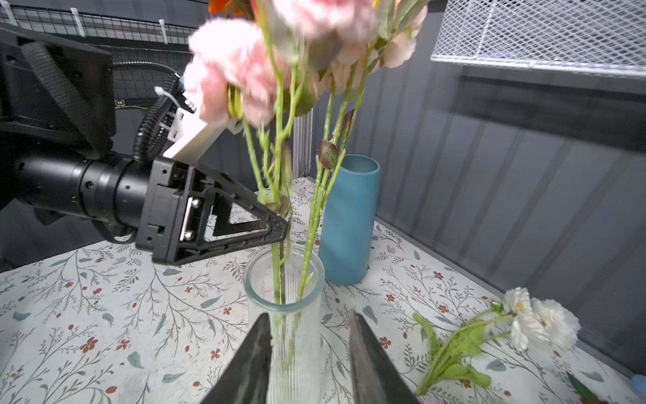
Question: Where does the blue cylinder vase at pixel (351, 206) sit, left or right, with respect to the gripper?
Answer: right

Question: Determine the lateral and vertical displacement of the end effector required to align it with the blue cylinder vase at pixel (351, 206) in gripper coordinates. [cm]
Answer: 6.4 right and 8.2 down

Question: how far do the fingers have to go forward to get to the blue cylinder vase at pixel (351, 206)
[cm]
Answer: 24.1

